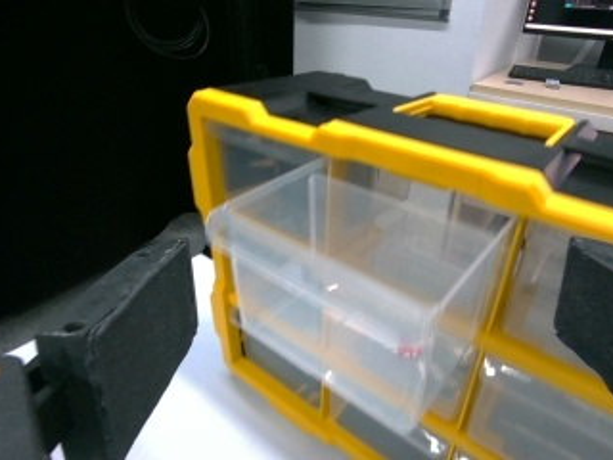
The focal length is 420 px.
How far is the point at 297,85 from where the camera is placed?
1.180ft

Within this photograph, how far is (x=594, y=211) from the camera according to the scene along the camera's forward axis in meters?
0.177

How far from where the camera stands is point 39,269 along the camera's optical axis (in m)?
1.363

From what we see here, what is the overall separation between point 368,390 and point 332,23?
1567 millimetres

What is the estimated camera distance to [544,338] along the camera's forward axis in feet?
0.715

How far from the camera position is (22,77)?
1125 mm

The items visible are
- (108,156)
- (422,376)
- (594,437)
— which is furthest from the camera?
(108,156)

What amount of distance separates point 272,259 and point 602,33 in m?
1.666

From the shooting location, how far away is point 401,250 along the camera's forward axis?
0.234 meters

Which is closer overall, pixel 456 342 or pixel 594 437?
pixel 456 342

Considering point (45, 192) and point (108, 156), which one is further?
point (108, 156)

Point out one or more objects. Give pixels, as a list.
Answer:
- pulled-out drawer (355, 269)

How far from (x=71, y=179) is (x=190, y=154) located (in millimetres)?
1142

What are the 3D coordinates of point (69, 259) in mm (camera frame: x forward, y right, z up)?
(1422, -772, -98)

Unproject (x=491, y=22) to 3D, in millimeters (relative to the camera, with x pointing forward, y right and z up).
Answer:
(1244, 574, 646)

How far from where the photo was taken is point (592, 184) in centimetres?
20.0

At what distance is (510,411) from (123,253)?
1.544 metres

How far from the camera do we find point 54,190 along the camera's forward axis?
4.240 feet
